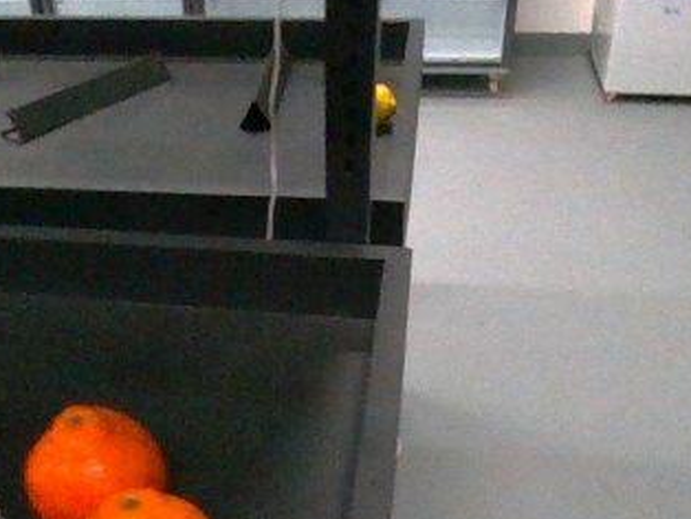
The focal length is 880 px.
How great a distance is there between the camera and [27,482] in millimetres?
586

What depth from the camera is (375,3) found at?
0.77 metres

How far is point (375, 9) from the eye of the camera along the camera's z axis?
2.547 feet

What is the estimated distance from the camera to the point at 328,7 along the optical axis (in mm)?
782
